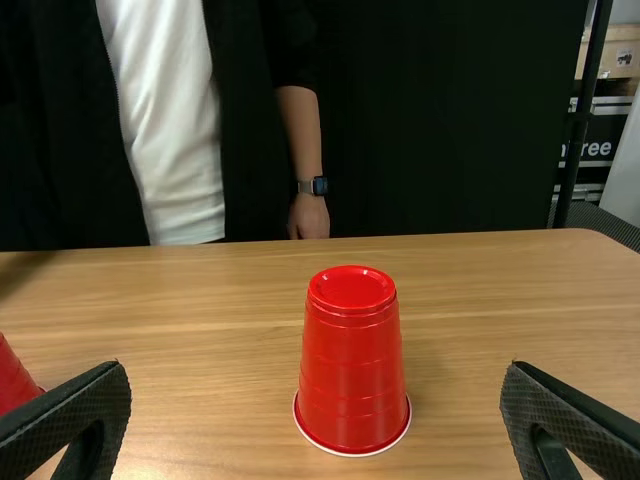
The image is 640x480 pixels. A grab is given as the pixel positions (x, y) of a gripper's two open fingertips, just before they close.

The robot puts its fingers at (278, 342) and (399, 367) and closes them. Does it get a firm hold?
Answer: No

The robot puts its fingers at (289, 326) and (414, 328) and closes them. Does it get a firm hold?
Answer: Yes

